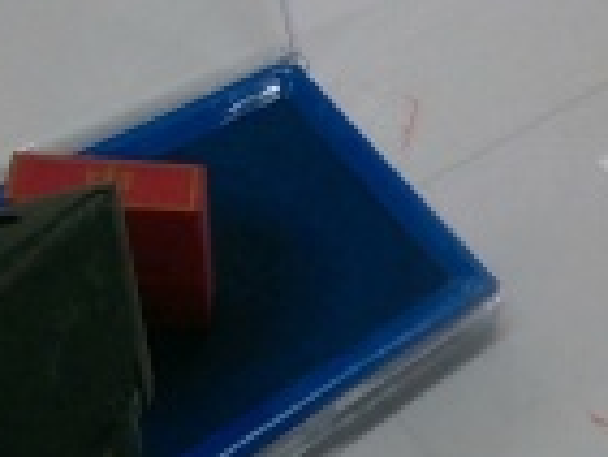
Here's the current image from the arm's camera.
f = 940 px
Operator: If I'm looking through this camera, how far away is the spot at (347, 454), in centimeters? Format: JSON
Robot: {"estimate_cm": 20.8}
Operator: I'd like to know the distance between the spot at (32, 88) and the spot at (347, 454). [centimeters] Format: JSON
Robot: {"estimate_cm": 12.8}
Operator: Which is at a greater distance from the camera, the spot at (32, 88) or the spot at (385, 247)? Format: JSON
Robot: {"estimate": "spot at (32, 88)"}
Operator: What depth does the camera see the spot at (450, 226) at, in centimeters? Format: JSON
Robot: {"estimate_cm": 24.5}
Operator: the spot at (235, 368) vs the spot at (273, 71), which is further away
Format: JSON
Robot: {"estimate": "spot at (273, 71)"}
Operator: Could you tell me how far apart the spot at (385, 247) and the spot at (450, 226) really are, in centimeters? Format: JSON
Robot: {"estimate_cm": 3.0}
